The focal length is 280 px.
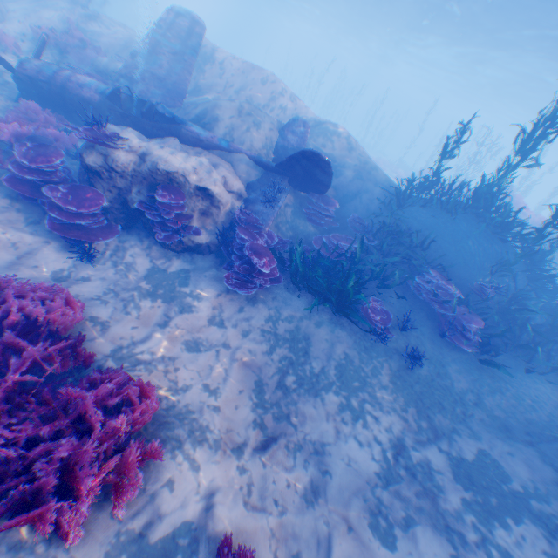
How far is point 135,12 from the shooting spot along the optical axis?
3731cm

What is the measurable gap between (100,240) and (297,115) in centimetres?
1089

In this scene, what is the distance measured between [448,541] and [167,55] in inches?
641

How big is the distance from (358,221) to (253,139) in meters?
4.69

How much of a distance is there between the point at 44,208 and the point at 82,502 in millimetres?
6691

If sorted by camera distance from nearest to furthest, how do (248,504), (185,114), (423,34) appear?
(248,504) → (185,114) → (423,34)

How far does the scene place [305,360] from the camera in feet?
21.2

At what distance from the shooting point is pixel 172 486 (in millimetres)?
3691

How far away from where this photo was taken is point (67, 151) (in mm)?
8320

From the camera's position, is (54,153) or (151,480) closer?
(151,480)

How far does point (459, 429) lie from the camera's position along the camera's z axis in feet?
18.6

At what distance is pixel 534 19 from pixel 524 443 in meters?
27.4

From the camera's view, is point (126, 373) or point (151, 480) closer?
point (151, 480)

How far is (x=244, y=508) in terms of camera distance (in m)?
3.89

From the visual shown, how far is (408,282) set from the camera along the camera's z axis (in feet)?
28.3

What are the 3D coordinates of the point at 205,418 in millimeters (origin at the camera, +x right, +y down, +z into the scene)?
(-1267, 2406, 4797)

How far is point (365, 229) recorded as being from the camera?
9930mm

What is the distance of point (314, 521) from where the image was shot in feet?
13.4

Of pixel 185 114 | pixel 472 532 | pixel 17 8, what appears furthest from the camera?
pixel 17 8

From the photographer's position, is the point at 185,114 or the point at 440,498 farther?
the point at 185,114

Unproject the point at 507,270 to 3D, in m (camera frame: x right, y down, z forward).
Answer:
(6.83, -0.25, 8.33)

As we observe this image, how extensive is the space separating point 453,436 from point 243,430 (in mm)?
4137

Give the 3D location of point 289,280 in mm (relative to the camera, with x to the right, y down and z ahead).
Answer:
(291, 38, 8102)
